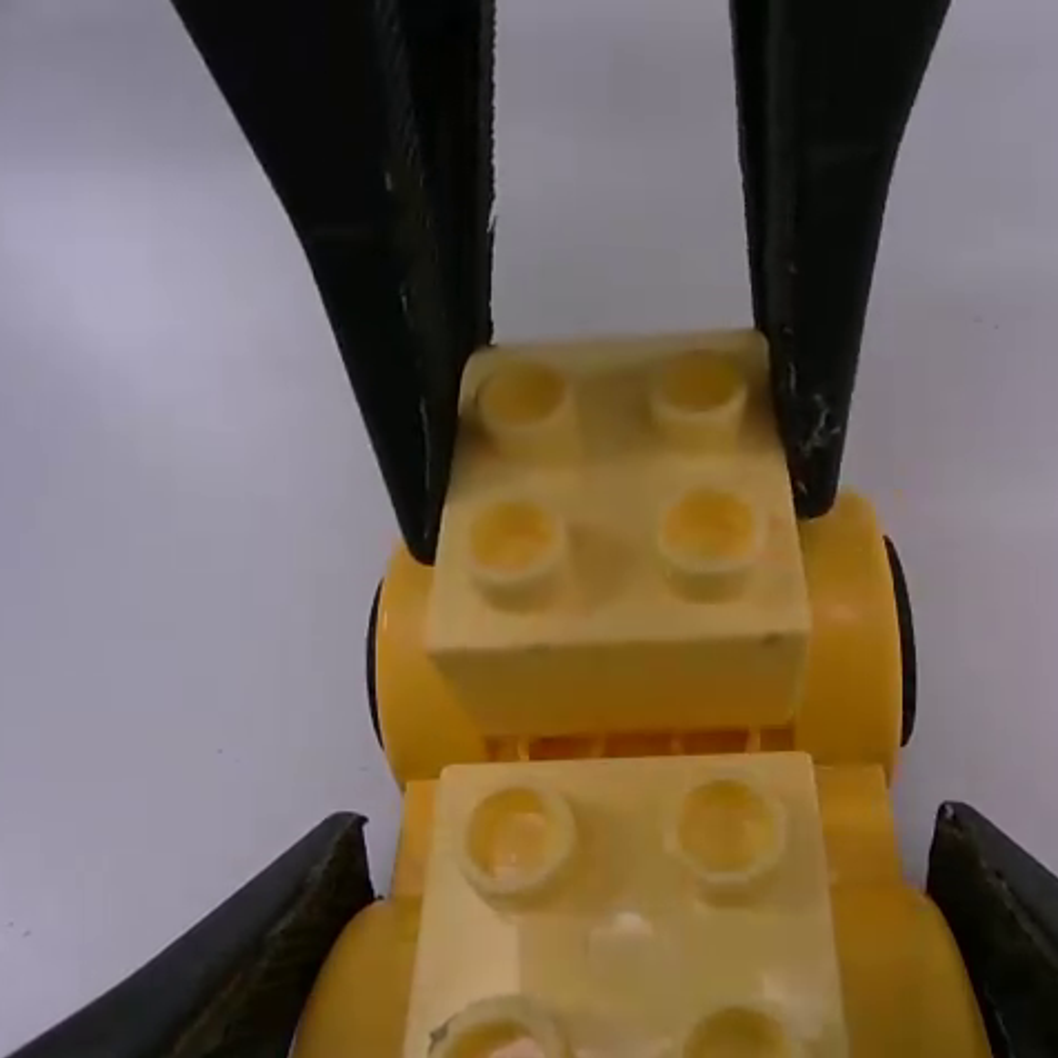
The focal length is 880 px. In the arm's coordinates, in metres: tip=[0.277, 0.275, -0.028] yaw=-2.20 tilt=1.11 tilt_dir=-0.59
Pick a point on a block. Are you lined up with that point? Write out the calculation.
Block: pixel (627, 910)
Where the gripper would land if it went straight down: (653, 863)
Offset right in the picture ~ 0.000 m
Offset up in the picture ~ -0.014 m
Picture right, in the arm's axes = (cos(yaw), sin(yaw)) = (cos(-2.20), sin(-2.20)) = (-0.589, -0.808)
Picture up, in the arm's axes = (-sin(yaw), cos(yaw)) = (0.808, -0.589)
Move = offset right * picture right + offset up * picture up = 0.000 * (-0.589, -0.808) + (-0.014) * (0.808, -0.589) = (-0.011, 0.008) m
New position = tip + move = (0.277, 0.275) + (-0.011, 0.008) = (0.266, 0.283) m
Distance to move = sqrt((-0.011)**2 + 0.008**2) = 0.014 m
Lined up (within 0.02 m)? 0.014 < 0.02, so yes
